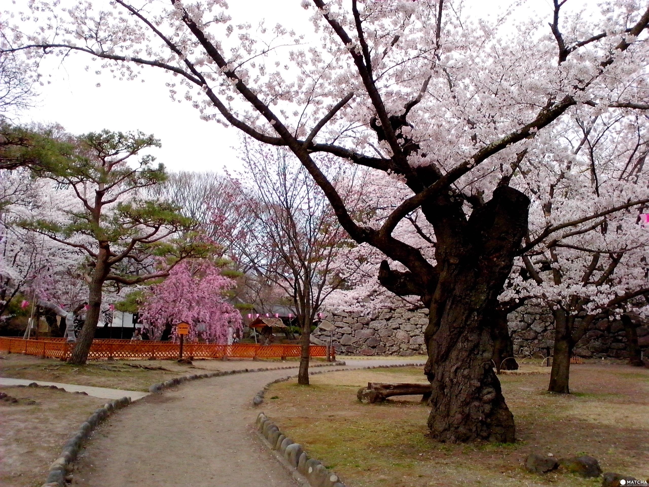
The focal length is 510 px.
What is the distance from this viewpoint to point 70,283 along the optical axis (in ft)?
74.3

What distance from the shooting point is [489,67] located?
8273 millimetres

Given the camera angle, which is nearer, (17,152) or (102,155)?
(17,152)

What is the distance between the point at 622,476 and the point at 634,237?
7.82 metres

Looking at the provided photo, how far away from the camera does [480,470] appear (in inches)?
186

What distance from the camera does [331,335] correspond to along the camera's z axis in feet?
94.4

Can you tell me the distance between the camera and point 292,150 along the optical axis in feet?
19.9

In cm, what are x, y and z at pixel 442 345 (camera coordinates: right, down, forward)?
(141, 122, 607)

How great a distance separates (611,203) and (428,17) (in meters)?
4.87

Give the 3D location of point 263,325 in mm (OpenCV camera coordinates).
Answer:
(-2841, 3810, 23641)

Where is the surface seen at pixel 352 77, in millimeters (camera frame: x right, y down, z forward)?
(358, -2145, 6547)

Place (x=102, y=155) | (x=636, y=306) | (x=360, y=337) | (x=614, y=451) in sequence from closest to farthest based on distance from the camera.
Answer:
(x=614, y=451) → (x=102, y=155) → (x=636, y=306) → (x=360, y=337)

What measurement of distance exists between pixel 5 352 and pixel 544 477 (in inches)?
746

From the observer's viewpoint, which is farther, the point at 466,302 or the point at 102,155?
the point at 102,155

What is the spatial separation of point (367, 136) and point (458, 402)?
162 inches

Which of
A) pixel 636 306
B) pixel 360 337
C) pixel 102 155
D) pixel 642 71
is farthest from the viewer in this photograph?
pixel 360 337

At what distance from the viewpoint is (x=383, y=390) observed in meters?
9.66

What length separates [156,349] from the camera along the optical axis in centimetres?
1820

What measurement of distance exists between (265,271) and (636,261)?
1945cm

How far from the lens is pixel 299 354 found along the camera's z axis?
2386 centimetres

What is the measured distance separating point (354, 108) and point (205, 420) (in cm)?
550

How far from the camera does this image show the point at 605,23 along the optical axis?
21.6ft

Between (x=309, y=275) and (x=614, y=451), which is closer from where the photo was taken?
(x=614, y=451)
